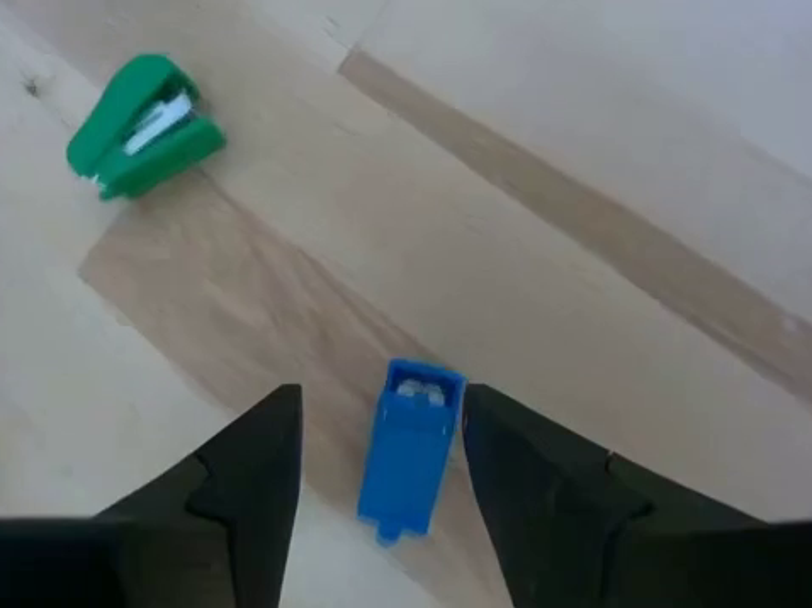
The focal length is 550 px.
Which way, left or right, should the small blue rectangular stapler at pixel 425,388 be dragged across the image to reach the green rectangular stapler at pixel 146,135? left
To get to the green rectangular stapler at pixel 146,135, what vertical direction in the photo does the small blue rectangular stapler at pixel 425,388 need to move in? up
